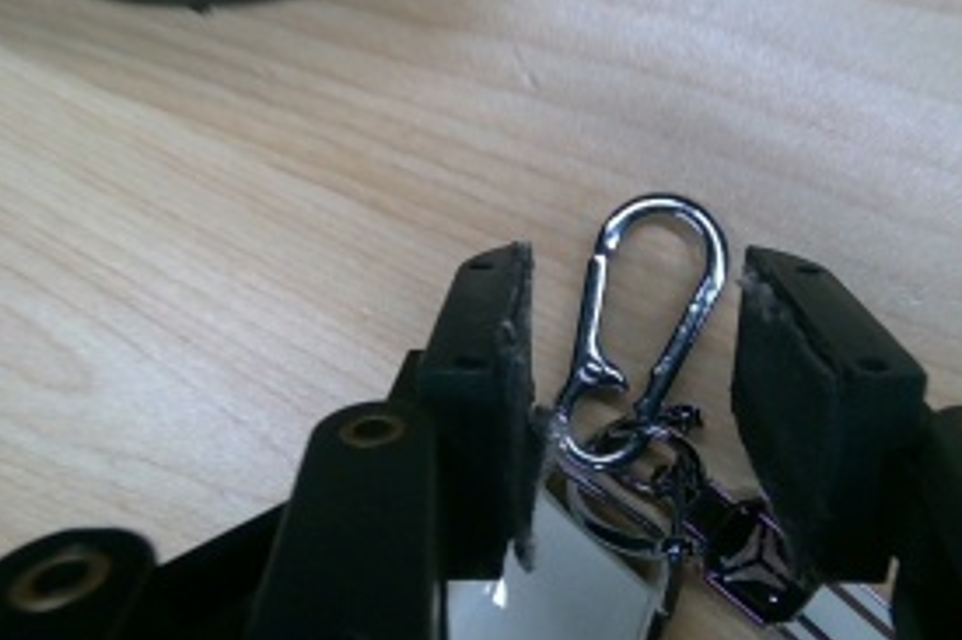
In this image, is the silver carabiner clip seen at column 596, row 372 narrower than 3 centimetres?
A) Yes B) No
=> A
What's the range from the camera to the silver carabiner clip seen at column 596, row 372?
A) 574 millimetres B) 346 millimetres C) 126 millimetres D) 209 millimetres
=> C
